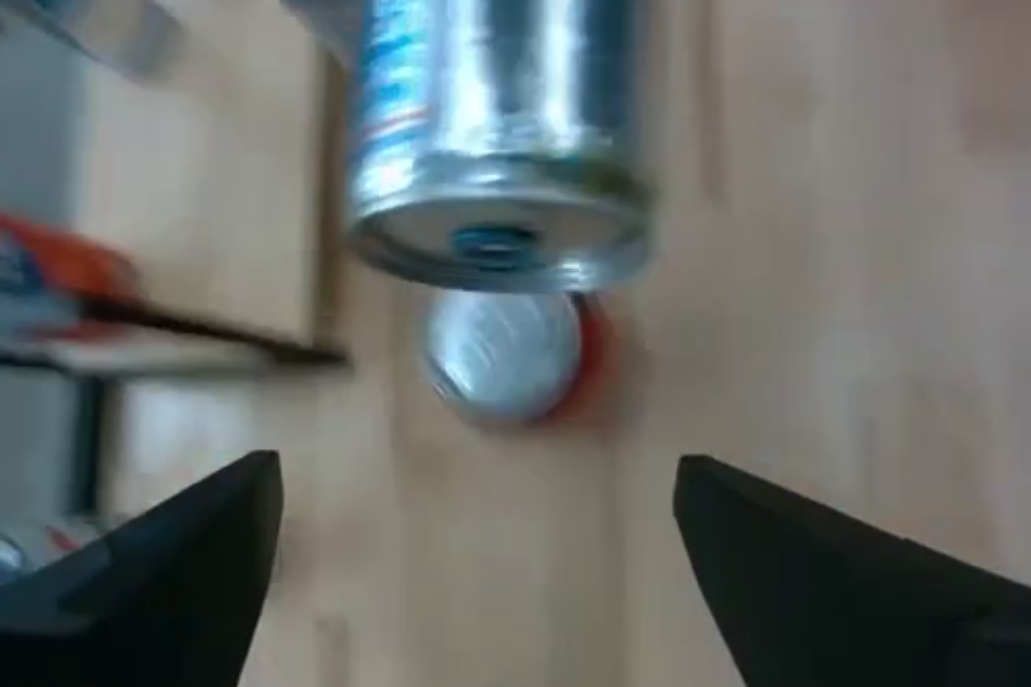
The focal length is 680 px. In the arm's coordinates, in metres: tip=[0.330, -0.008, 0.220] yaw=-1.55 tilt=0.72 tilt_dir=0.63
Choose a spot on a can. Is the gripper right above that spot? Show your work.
Can: at (511, 340)
Where the gripper would land: (662, 502)
Error right in the image ≈ -0.028 m
Error up in the image ≈ 0.051 m
Image right, in the arm's axes = (cos(yaw), sin(yaw)) = (cos(-1.55), sin(-1.55)) = (0.021, -1.000)
Image up, in the arm's axes = (-sin(yaw), cos(yaw)) = (1.000, 0.021)
Move = error right * image right + error up * image up = -0.028 * (0.021, -1.000) + 0.051 * (1.000, 0.021) = (0.050, 0.029) m
Goal = tip + move = (0.330, -0.008) + (0.050, 0.029) = (0.380, 0.021) m
Length of the move = sqrt(0.050^2 + 0.029^2) = 0.058 m
Lined up (within 0.02 m)? 0.058 >= 0.02, so no
